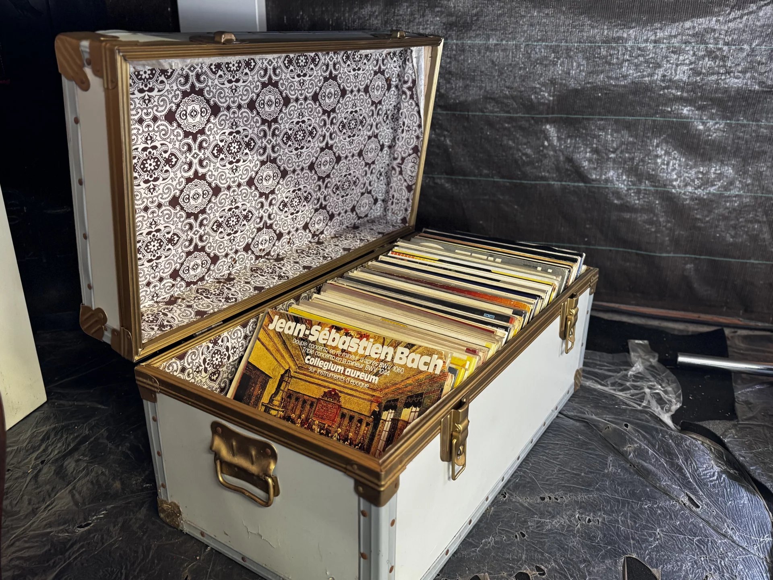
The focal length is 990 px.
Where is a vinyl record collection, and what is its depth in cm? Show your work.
Position in the image: (398, 335)
Endpoints: (237, 400), (583, 254)
Span in pixels = √((583 - 237)² + (400 - 254)²) = 376 px
True span ≈ 58.4 cm
Depth = focal length × true span / span in pixels = 990 × 58.4 / 376 = 153.8 cm
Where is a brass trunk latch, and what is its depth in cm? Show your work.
Position in the image: (455, 439)
Endpoints: (453, 479), (462, 400)
Span in pixels = √((462 - 453)² + (479 - 400)²) = 80 px
True span ≈ 10.9 cm
Depth = focal length × true span / span in pixels = 990 × 10.9 / 80 = 134.9 cm
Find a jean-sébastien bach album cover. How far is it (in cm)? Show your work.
Position in the image: (339, 380)
Endpoints: (242, 363), (440, 396)
Span in pixels = √((440 - 242)² + (396 - 363)²) = 201 px
True span ≈ 29.7 cm
Depth = focal length × true span / span in pixels = 990 × 29.7 / 201 = 146.3 cm
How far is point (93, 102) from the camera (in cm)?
126.1
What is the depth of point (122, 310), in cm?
138.3
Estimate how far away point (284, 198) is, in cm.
175.4
